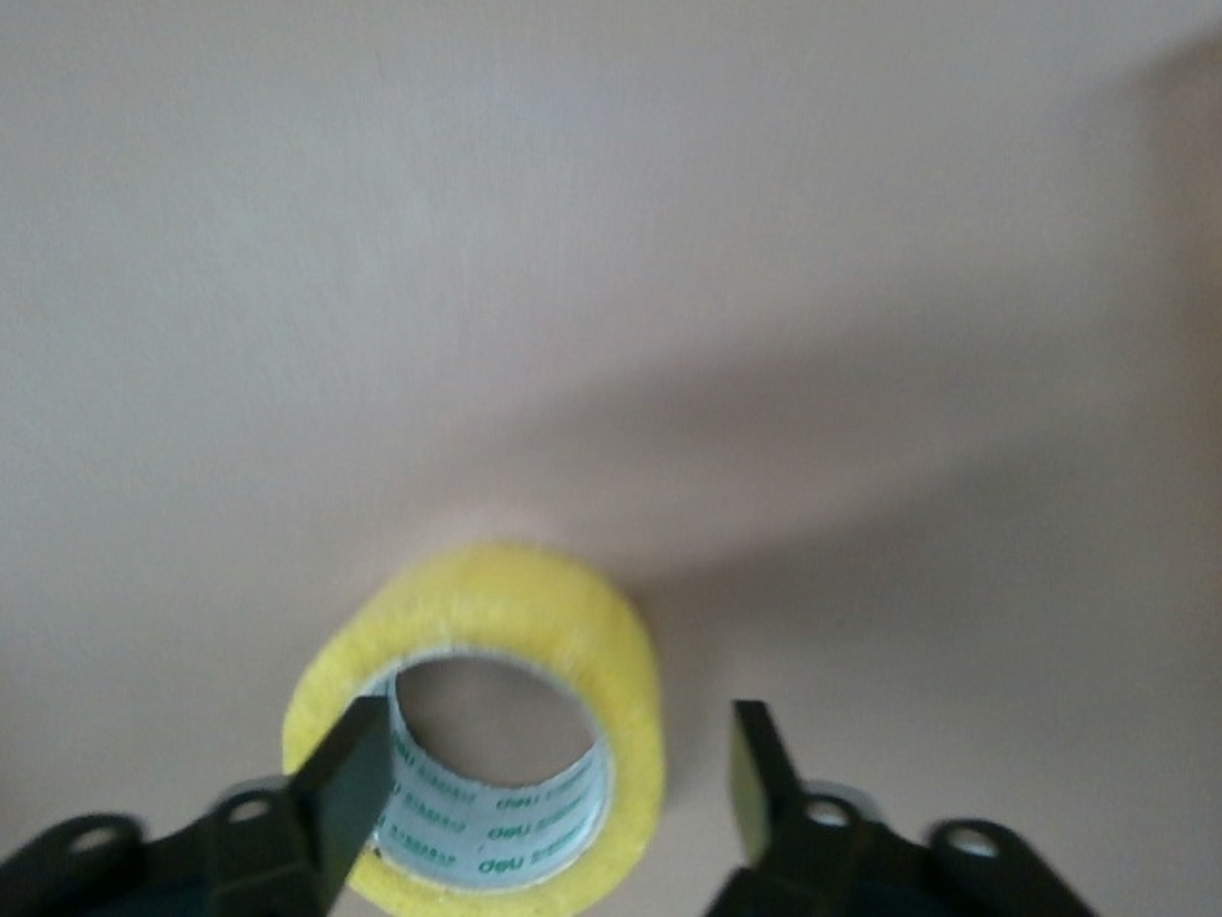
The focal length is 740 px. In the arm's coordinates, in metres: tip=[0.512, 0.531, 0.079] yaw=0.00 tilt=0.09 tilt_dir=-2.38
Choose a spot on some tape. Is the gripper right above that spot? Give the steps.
Tape: pixel (552, 612)
Going straight down, the gripper lands at: (575, 691)
Gap right in the image ≈ -0.006 m
Gap up in the image ≈ 0.017 m
Image right, in the arm's axes = (cos(yaw), sin(yaw)) = (cos(0.00), sin(0.00)) = (1.000, 0.000)
Image up, in the arm's axes = (-sin(yaw), cos(yaw)) = (0.000, 1.000)
Move = gap right · image right + gap up · image up = -0.006 · (1.000, 0.000) + 0.017 · (0.000, 1.000) = (-0.006, 0.017) m
Target = tip + move = (0.512, 0.531) + (-0.006, 0.017) = (0.506, 0.548) m
Distance to move = √((-0.006)² + 0.017²) = 0.018 m
Lined up (within 0.02 m)? 0.018 < 0.02, so yes
